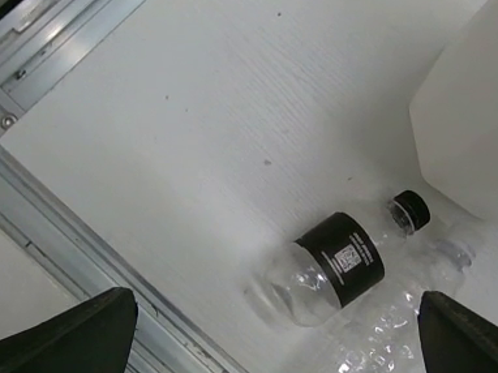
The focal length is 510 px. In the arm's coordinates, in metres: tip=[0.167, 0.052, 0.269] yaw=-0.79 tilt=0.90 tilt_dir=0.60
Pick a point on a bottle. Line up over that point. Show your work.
Bottle: pixel (318, 274)
Spot straight below the gripper: (217, 264)
Error right in the image ≈ 0.066 m
Error up in the image ≈ -0.005 m
Image right, in the arm's axes = (cos(yaw), sin(yaw)) = (cos(-0.79), sin(-0.79)) = (0.704, -0.710)
Image up, in the arm's axes = (-sin(yaw), cos(yaw)) = (0.710, 0.704)
Move = error right × image right + error up × image up = 0.066 × (0.704, -0.710) + (-0.005) × (0.710, 0.704) = (0.043, -0.050) m
New position = tip + move = (0.167, 0.052) + (0.043, -0.050) = (0.210, 0.002) m
Distance to move = √(0.043² + (-0.050)²) = 0.066 m
Lined up before moving (within 0.02 m)? 0.066 ≥ 0.02, so no
